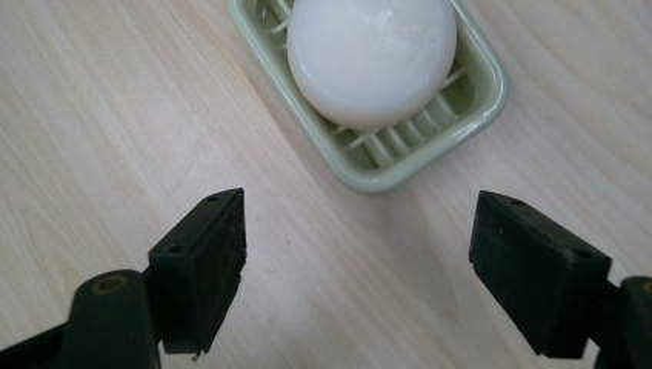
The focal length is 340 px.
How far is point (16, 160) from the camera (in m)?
0.195
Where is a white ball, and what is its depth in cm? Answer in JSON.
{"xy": [372, 46], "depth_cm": 12.1}
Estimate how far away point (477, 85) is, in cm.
14.5
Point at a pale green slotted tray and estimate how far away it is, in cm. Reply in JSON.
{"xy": [374, 157], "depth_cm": 16.0}
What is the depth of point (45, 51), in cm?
19.3
